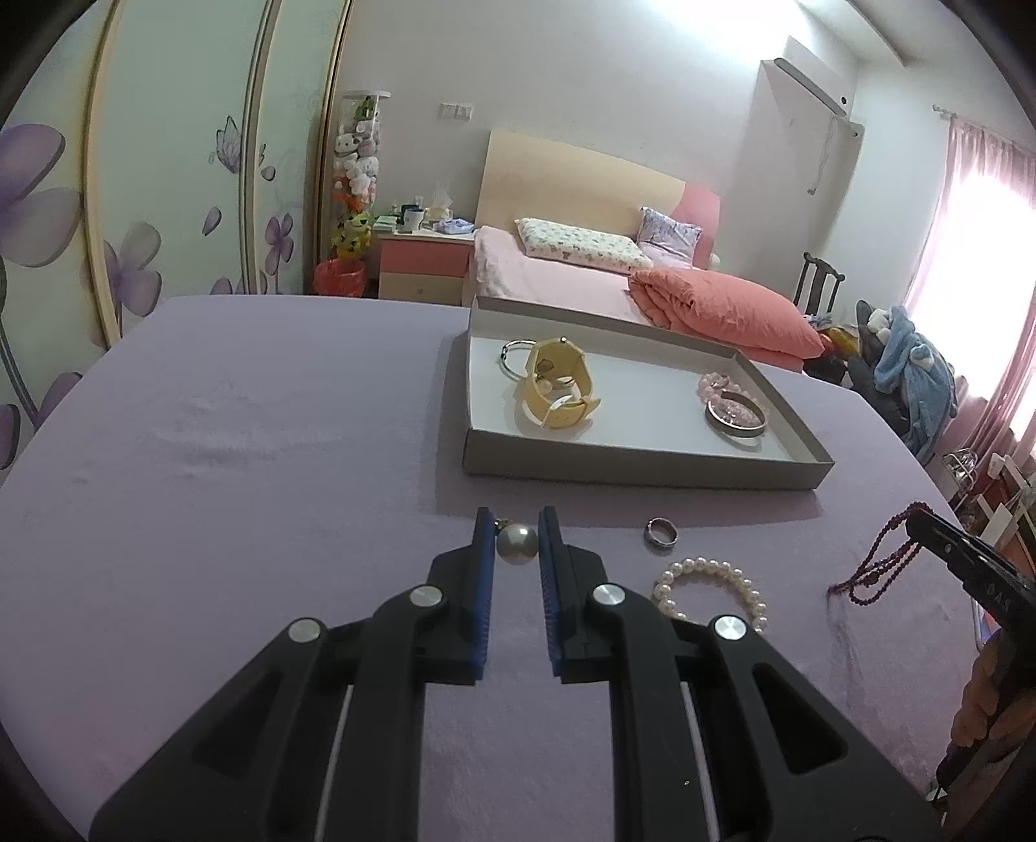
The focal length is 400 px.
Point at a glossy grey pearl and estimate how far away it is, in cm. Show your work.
Pixel: (516, 542)
Opposite edges: (517, 523), (517, 563)
Apparent span = 563 - 523 = 40 px
Physical span: about 1.2 cm
Depth = focal length * physical span / apparent span = 400 * 1.2 / 40 = 12.0 cm
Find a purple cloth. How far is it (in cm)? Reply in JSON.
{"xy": [257, 463], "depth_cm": 20.9}
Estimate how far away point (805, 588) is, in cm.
20.9
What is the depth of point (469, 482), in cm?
23.7
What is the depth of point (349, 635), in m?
0.07
